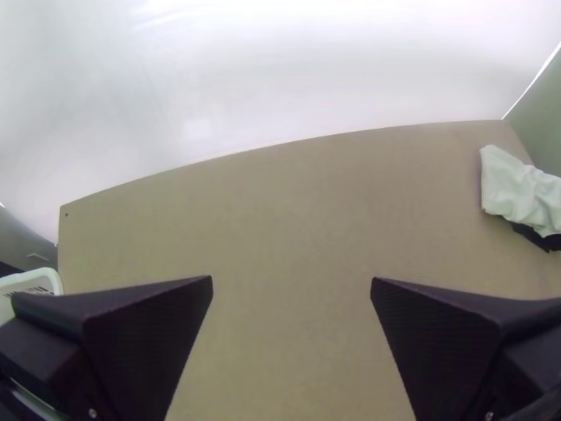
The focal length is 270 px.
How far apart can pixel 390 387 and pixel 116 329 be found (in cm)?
42.1

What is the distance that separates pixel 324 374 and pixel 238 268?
20.6 cm

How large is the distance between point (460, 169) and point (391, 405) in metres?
0.49

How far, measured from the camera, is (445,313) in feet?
0.19

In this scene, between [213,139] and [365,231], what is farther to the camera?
[213,139]

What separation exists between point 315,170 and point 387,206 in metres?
0.14

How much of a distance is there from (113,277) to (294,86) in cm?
49.8

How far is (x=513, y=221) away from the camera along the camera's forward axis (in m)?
0.41

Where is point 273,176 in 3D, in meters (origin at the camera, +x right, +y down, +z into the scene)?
(-0.013, -0.059, 0.465)

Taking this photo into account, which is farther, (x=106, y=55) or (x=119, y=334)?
(x=106, y=55)

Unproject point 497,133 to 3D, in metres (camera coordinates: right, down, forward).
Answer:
(0.616, -0.225, 0.559)

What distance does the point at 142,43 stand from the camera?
0.33m

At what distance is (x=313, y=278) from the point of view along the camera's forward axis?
0.39 m

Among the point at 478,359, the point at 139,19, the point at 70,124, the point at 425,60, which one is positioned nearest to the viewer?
the point at 478,359

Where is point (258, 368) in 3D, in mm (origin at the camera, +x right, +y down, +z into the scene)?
(-34, 225, 337)

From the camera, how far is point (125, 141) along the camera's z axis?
50.4 centimetres

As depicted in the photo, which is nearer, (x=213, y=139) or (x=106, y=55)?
(x=106, y=55)

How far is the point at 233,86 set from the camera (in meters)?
0.48

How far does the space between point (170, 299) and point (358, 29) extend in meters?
0.53

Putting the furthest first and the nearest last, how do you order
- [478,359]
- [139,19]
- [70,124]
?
[70,124]
[139,19]
[478,359]

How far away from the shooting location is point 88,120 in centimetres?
41.6

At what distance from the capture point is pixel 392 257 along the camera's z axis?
411 millimetres

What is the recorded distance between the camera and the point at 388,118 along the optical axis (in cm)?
67.1
